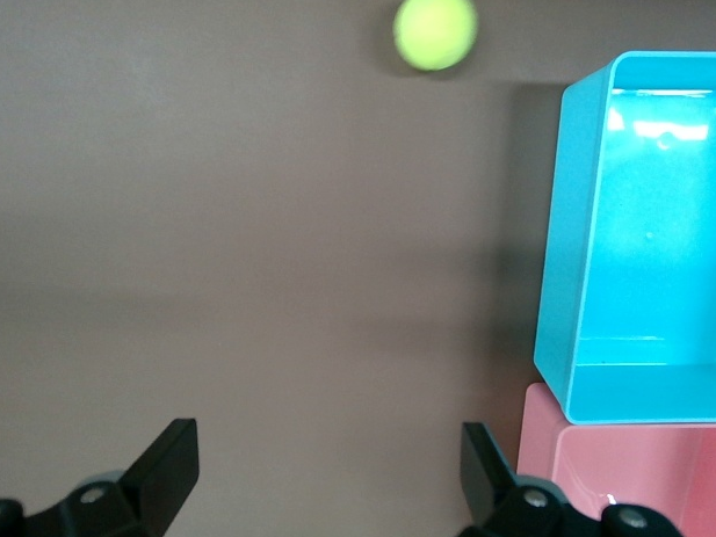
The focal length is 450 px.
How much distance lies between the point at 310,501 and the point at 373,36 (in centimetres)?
51.3

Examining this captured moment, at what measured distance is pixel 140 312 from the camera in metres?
0.471

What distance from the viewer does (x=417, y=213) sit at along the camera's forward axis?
45.4 centimetres

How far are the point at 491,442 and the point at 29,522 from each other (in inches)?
4.69

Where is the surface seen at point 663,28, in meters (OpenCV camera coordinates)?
(0.289, -0.227, 0.418)

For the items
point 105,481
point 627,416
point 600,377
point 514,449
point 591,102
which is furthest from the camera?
point 514,449

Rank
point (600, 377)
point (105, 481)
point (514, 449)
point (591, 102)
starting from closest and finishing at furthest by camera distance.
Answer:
point (105, 481) < point (591, 102) < point (600, 377) < point (514, 449)

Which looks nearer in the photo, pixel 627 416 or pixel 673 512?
pixel 627 416

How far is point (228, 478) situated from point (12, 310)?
0.295 meters

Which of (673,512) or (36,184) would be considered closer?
(36,184)

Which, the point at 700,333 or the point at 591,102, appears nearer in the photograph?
the point at 591,102

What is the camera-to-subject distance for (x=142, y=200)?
0.443m

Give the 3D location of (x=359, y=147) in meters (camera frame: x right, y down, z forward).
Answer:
(0.001, -0.117, 0.437)

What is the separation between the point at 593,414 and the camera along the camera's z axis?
416mm

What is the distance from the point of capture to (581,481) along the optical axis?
536mm

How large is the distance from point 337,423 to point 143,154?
34.8 centimetres

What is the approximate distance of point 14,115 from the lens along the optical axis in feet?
1.383

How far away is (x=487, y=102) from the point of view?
430mm

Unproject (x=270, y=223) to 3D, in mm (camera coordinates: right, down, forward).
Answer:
(-87, -45, 452)

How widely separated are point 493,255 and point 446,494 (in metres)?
0.296

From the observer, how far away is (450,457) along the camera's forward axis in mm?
524

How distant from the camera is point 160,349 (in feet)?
1.581

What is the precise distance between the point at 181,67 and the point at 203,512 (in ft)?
1.615
